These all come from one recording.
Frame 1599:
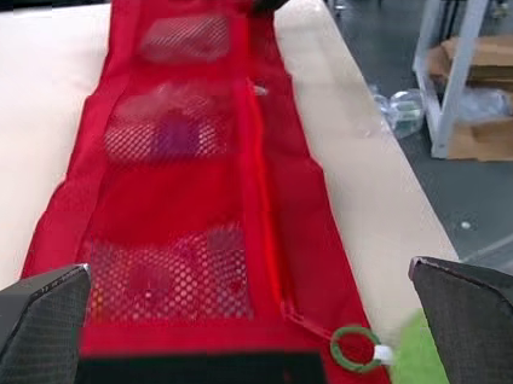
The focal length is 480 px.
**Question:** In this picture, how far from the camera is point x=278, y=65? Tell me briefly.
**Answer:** Close to 438 mm.

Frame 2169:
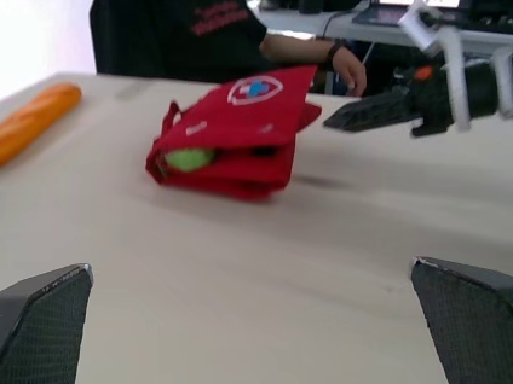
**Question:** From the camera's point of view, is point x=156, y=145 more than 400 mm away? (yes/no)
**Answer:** Yes.

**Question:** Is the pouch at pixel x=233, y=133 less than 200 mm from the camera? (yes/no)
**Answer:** No.

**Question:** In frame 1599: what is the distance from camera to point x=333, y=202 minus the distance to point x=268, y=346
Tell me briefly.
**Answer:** Around 89 mm deeper.

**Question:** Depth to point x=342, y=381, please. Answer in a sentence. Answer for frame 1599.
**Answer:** The depth is 201 mm.

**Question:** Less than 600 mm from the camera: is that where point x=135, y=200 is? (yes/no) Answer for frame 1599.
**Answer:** Yes.

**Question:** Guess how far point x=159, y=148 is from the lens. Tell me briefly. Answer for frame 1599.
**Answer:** Around 318 mm.

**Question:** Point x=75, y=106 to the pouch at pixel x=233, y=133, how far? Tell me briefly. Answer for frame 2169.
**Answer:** approx 343 mm

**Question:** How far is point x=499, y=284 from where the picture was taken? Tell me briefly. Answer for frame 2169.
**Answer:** Maybe 79 mm.

